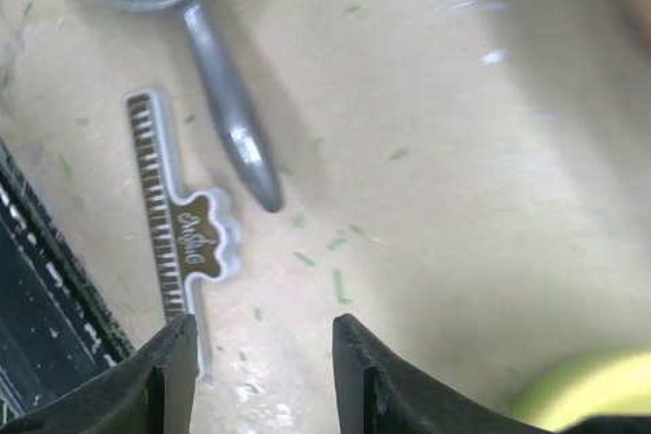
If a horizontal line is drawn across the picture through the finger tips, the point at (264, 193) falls above it.
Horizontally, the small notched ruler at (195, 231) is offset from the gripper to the left.
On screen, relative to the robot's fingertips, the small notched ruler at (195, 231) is higher.
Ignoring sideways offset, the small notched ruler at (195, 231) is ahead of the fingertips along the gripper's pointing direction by 3.9 inches.
